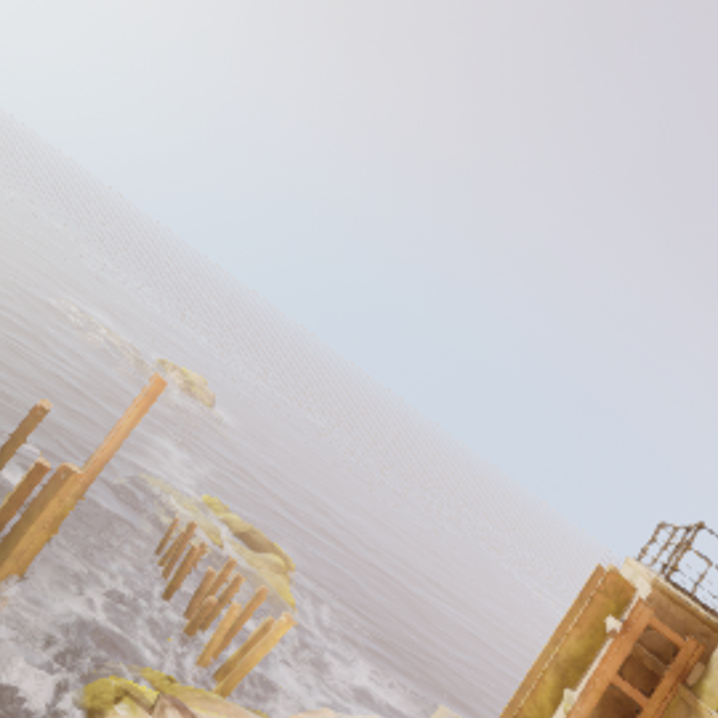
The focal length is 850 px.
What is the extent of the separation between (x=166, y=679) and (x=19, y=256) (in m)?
52.2

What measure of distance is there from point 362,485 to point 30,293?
38.4 m

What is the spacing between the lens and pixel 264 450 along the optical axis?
61.6 m

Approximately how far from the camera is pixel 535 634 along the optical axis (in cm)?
7198

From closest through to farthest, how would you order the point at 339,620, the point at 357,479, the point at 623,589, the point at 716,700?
the point at 716,700, the point at 623,589, the point at 339,620, the point at 357,479

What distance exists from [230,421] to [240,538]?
99.9 feet

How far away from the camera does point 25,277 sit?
188ft

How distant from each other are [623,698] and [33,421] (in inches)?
599

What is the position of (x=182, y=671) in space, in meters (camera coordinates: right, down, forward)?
(-4.62, 7.60, 23.06)

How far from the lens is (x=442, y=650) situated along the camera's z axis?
149ft

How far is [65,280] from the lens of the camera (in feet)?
226

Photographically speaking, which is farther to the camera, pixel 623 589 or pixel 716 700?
pixel 623 589

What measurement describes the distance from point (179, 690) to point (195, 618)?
10.8 feet

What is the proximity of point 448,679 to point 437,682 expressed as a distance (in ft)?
5.85

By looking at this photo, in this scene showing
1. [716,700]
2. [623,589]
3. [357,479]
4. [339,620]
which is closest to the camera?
[716,700]

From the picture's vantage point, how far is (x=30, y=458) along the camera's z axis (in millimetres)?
28330

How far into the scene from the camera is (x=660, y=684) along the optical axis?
12.6 metres

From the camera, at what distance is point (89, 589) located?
915 inches

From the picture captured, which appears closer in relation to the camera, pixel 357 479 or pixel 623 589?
pixel 623 589

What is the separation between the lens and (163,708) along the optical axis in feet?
53.1

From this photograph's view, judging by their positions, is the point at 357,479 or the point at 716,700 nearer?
the point at 716,700

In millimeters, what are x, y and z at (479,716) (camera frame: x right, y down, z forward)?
(4724, 14223, 39228)

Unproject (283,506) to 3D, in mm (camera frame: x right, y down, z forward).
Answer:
(-4465, 7637, 49232)
